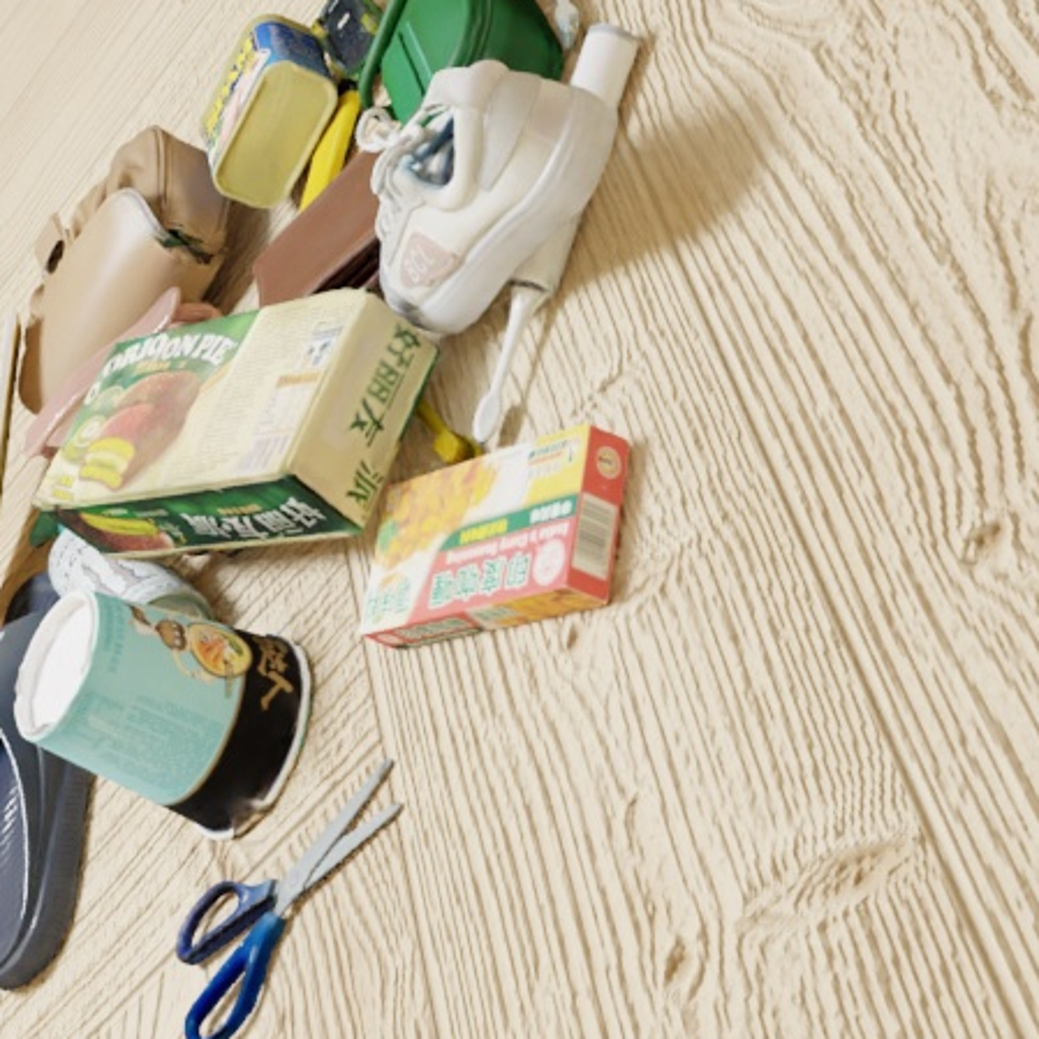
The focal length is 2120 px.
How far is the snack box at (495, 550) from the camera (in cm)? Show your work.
Edge pixels: (371, 563), (623, 509)
True size across the view ≈ 11.8 cm
Size in pixels = sqrt((623 - 371)^2 + (563 - 509)^2) = 258 px
Depth = focal length * true size / size in pixels = 2120 * 11.8 / 258 = 97.0 cm
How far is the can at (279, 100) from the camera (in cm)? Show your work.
Edge pixels: (307, 26), (228, 200)
True size across the view ≈ 12.0 cm
Size in pixels = sqrt((307 - 228)^2 + (200 - 26)^2) = 191 px
Depth = focal length * true size / size in pixels = 2120 * 12.0 / 191 = 133.2 cm
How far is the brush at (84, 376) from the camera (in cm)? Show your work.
Edge pixels: (26, 453), (207, 302)
True size across the view ≈ 14.4 cm
Size in pixels = sqrt((207 - 26)^2 + (453 - 302)^2) = 236 px
Depth = focal length * true size / size in pixels = 2120 * 14.4 / 236 = 129.4 cm
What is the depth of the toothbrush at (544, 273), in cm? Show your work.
Edge pixels: (618, 25), (477, 446)
True size across the view ≈ 21.8 cm
Size in pixels = sqrt((618 - 477)^2 + (446 - 25)^2) = 444 px
Depth = focal length * true size / size in pixels = 2120 * 21.8 / 444 = 104.1 cm
